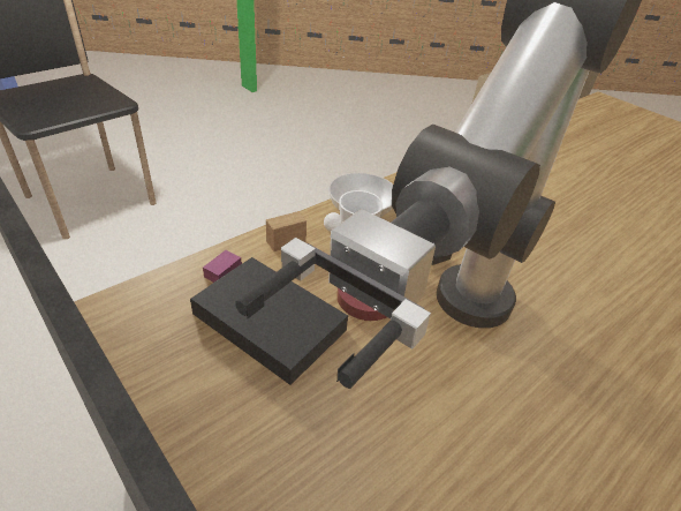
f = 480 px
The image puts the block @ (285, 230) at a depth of 92.5 centimeters.
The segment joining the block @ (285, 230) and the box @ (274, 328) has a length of 24.2 centimeters.
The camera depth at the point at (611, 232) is 109.2 centimeters.
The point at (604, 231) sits 109.4 centimeters from the camera.
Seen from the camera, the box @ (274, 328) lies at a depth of 74.7 centimeters.
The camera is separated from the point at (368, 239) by 38.7 centimeters.
